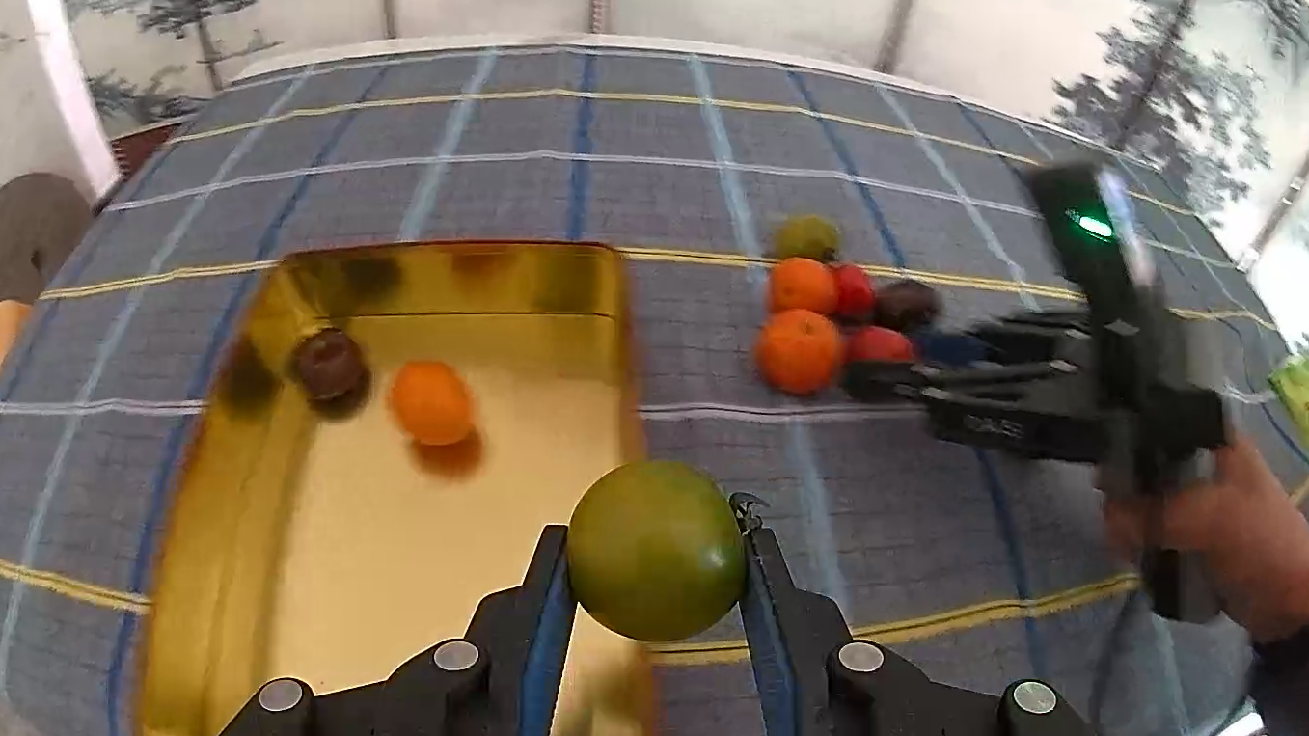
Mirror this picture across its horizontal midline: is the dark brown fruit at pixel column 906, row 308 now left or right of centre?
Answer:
right
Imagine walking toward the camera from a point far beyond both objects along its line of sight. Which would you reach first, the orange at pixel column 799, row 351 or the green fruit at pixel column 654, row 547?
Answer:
the orange
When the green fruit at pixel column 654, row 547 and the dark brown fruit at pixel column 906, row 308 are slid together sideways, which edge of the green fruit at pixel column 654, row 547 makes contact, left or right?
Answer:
right
